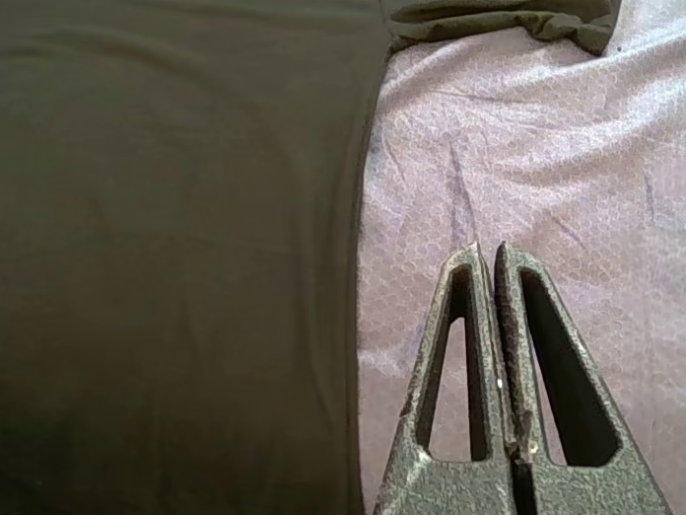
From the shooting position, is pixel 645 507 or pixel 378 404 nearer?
pixel 645 507

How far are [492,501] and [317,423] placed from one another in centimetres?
28.3

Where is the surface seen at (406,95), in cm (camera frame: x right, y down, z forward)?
(4.5, -11.3, 44.4)

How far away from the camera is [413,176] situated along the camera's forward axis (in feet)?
1.33

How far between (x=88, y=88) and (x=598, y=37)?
353mm

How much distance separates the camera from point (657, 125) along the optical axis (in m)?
0.41

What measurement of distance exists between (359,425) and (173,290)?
12.8 cm

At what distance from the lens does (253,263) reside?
14.74 inches

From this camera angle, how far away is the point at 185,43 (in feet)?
1.47

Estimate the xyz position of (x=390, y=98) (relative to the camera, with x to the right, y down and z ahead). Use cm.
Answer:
(3.4, -11.0, 44.2)

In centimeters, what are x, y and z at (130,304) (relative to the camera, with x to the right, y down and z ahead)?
(-11.5, 2.6, 36.9)

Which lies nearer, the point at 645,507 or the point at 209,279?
the point at 645,507

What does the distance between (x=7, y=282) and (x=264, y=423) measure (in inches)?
6.34

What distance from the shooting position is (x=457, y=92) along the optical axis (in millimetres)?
442

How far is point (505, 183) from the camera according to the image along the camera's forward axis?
0.40 m

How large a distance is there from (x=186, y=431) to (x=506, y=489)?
307mm

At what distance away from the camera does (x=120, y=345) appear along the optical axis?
0.36m

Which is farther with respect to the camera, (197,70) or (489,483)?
(197,70)

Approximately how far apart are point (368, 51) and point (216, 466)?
11.25 inches

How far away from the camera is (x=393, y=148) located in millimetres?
420

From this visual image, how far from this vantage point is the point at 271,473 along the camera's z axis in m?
0.35
